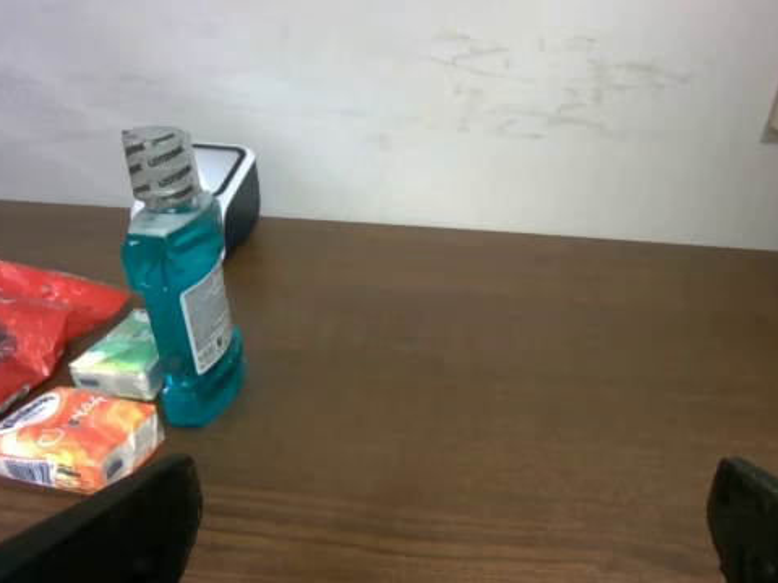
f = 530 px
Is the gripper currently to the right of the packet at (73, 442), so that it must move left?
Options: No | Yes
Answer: Yes
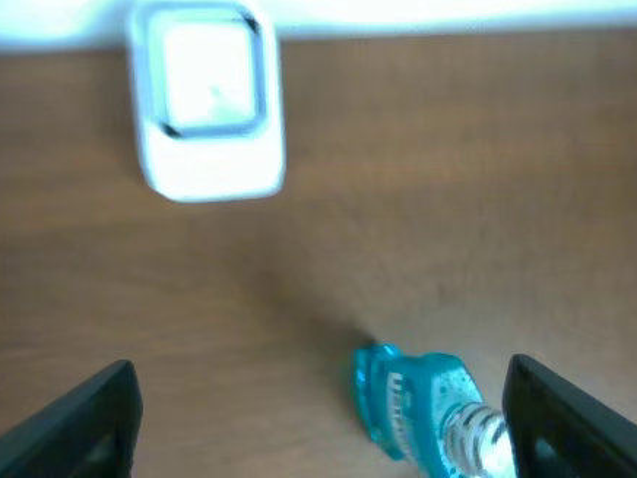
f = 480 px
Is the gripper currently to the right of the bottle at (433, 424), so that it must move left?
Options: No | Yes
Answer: No
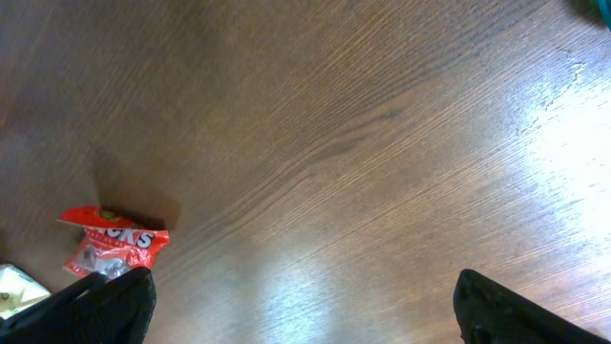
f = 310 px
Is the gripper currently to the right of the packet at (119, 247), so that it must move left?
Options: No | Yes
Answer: Yes
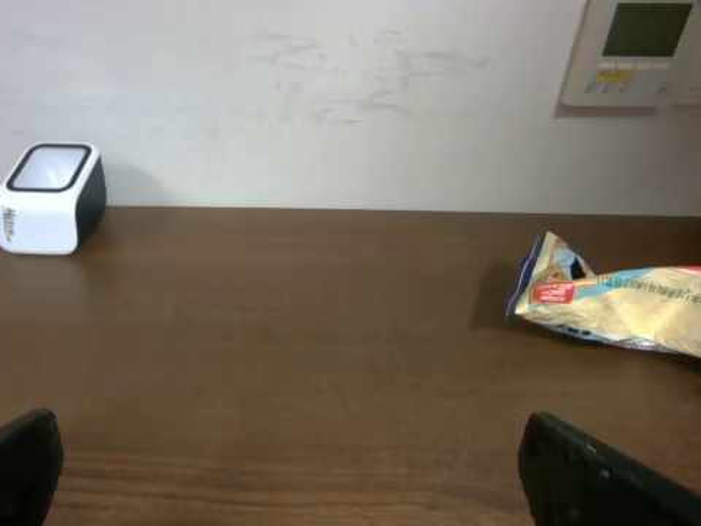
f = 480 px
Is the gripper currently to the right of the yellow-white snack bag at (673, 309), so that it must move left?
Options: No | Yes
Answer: No
